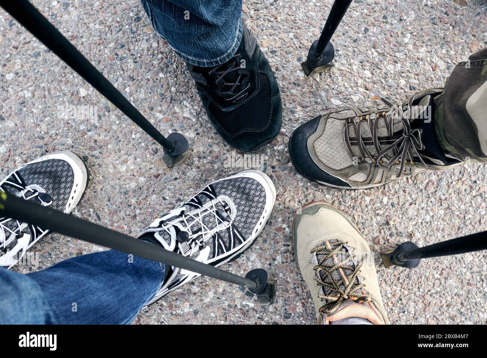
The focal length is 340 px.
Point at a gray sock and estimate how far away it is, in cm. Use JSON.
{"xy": [352, 321], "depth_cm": 49.2}
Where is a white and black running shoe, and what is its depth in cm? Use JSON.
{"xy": [214, 223], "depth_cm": 55.2}
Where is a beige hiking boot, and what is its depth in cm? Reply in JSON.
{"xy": [336, 266], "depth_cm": 52.3}
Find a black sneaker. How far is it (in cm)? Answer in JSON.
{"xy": [241, 97], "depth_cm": 52.3}
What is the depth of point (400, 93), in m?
0.588
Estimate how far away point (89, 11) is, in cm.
61.8
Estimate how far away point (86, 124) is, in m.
0.605
